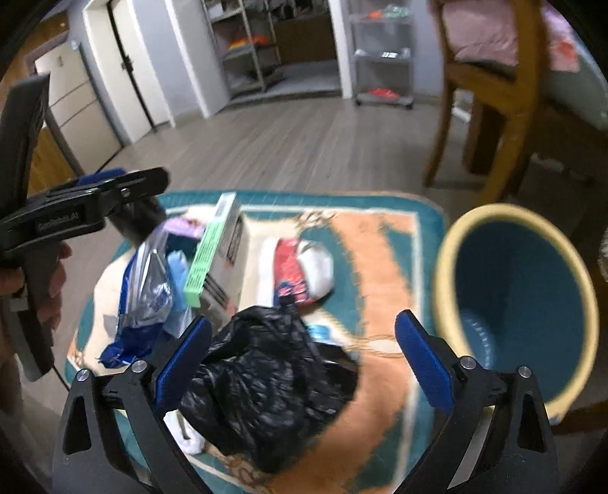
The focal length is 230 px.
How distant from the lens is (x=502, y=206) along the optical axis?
0.220 m

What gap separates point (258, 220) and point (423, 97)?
58.17 inches

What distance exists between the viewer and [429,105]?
110.8 centimetres

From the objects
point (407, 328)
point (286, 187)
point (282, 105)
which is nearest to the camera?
point (407, 328)

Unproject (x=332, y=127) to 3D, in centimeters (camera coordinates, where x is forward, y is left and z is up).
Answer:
(99.9, -13.0, 58.8)

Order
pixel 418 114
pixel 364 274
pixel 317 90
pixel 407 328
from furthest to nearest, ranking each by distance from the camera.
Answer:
pixel 317 90 → pixel 418 114 → pixel 364 274 → pixel 407 328

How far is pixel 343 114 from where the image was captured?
3.581 feet

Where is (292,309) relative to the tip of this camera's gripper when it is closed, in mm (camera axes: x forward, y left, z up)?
(33, 10, -5)

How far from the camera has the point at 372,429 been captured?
0.145m

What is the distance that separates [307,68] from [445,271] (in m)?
3.284

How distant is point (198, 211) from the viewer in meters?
0.349

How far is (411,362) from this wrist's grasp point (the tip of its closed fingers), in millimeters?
63

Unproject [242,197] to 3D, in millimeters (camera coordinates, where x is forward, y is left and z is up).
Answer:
(348, 97, 83)

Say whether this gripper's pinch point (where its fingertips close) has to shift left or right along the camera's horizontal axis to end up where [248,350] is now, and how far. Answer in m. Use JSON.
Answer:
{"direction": "left", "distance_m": 0.044}

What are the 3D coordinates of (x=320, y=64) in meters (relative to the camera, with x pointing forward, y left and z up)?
(2.470, -0.214, 2.579)

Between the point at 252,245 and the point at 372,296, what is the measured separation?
16.0 cm

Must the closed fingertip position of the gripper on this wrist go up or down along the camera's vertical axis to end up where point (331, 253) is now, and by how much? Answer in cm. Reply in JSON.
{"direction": "up", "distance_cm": 3.4}

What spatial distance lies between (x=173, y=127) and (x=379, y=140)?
189.7cm

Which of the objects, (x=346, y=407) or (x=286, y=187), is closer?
(x=346, y=407)

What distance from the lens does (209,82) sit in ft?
4.830

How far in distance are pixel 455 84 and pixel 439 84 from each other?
1.049m

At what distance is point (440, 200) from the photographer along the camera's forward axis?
609 mm

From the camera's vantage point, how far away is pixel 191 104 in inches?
59.95

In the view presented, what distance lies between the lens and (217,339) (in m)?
0.155

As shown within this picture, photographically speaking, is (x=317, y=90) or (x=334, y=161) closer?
(x=334, y=161)

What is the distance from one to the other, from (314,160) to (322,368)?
0.797 metres

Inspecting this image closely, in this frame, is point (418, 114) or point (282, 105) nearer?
point (418, 114)
